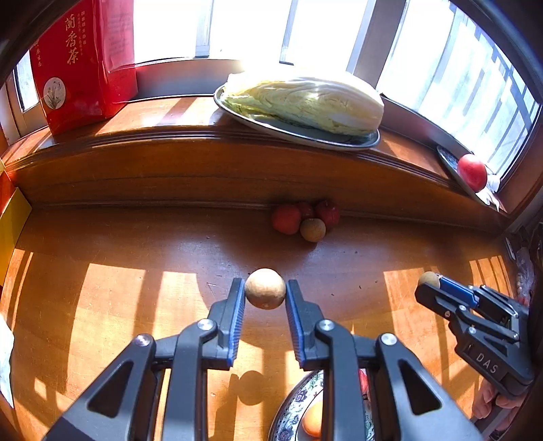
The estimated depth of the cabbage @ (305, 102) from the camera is 5.7 inches.
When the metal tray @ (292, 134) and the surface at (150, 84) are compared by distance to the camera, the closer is the metal tray @ (292, 134).
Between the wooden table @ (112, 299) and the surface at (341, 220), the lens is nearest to the wooden table @ (112, 299).
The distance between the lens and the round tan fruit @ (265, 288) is 4.3 inches.
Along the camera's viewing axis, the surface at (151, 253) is 7.6 inches out.
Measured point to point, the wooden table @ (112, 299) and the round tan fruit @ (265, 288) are 6.3 inches apart.
